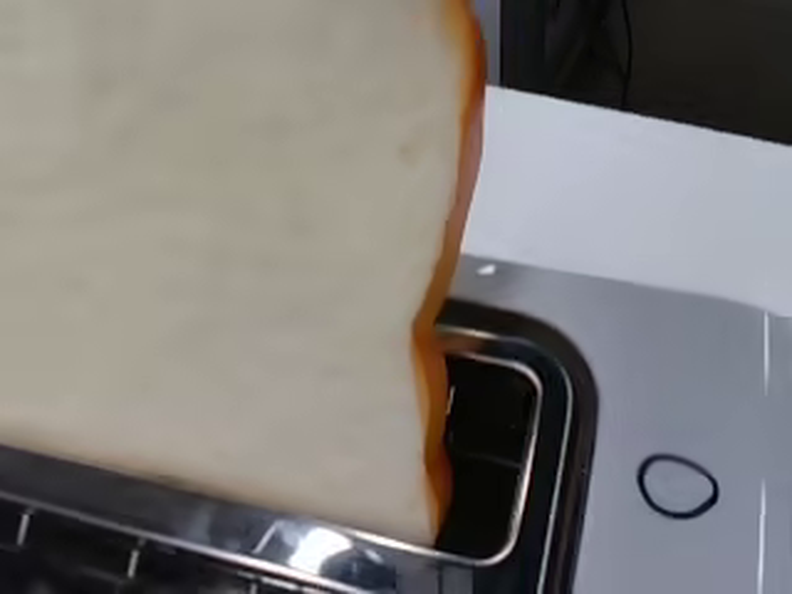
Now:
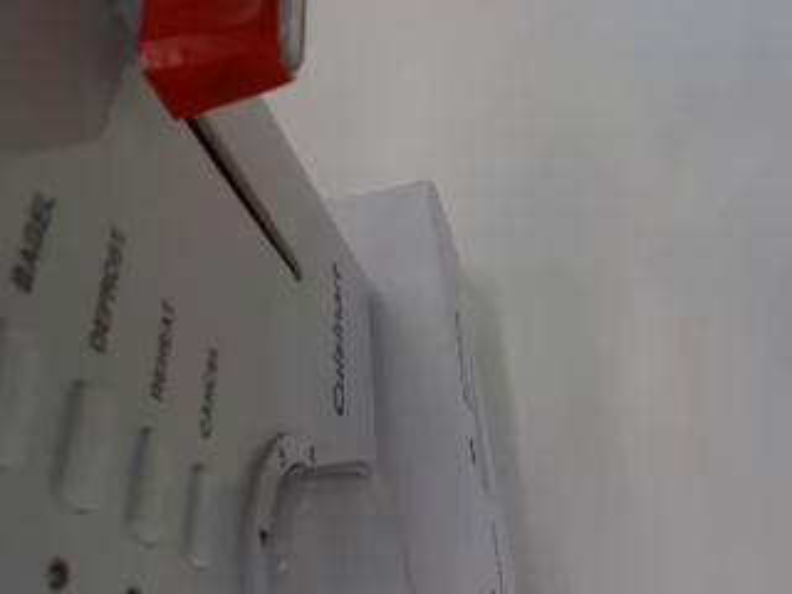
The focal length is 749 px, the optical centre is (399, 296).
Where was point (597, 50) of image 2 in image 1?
out of view
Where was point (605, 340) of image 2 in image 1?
out of view
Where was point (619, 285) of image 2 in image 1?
out of view
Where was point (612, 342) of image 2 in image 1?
out of view
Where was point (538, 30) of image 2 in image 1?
out of view
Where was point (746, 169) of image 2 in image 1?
out of view
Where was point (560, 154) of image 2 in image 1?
out of view
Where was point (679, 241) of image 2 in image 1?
out of view
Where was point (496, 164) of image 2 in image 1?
out of view
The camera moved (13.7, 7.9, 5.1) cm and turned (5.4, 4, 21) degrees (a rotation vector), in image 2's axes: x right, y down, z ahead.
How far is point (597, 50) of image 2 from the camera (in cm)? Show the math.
In image 1: out of view, so can't triangulate
Depth by eye ≈ 32.6 cm
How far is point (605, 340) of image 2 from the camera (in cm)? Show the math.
In image 1: out of view, so can't triangulate
Depth by eye ≈ 25.6 cm
